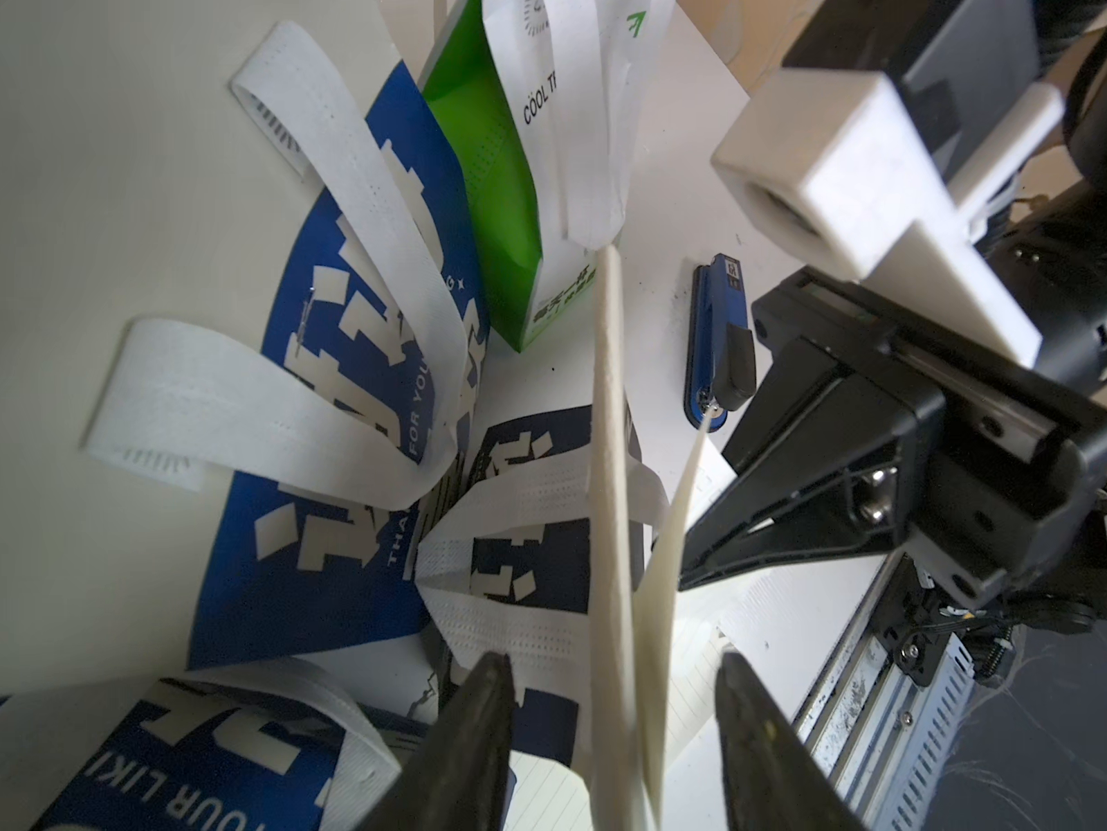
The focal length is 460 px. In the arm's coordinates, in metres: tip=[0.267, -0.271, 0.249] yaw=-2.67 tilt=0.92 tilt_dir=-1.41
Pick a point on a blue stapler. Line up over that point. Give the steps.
Blue stapler: pixel (715, 337)
Spot straight below the gripper: (527, 651)
Gap right in the picture ~ 0.169 m
Gap up in the picture ~ 0.220 m
Picture right, in the arm's axes = (cos(yaw), sin(yaw)) = (cos(-2.67), sin(-2.67)) = (-0.891, -0.454)
Picture up, in the arm's axes = (-sin(yaw), cos(yaw)) = (0.454, -0.891)
Move = gap right * picture right + gap up * picture up = 0.169 * (-0.891, -0.454) + 0.220 * (0.454, -0.891) = (-0.051, -0.273) m
Target = tip + move = (0.267, -0.271) + (-0.051, -0.273) = (0.216, -0.544) m
Distance to move = sqrt((-0.051)**2 + (-0.273)**2) = 0.278 m
Lined up before the move (within 0.02 m)? 0.278 >= 0.02, so no
